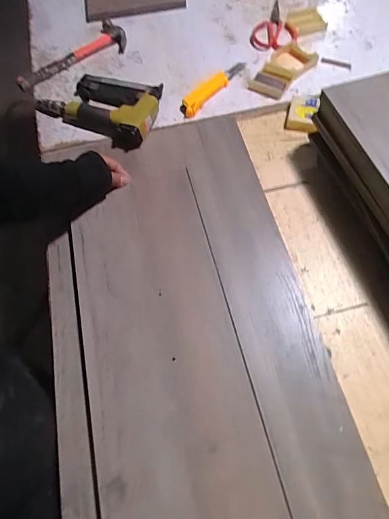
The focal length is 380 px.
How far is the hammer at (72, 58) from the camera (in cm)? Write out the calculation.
Edges: (16, 80), (126, 36)
Physical size across the line of sight ≈ 25.4 cm
Size in pixels = √((126 - 16)² + (80 - 36)²) = 118 px
Depth = focal length × physical size / size in pixels = 380 × 25.4 / 118 = 81.8 cm
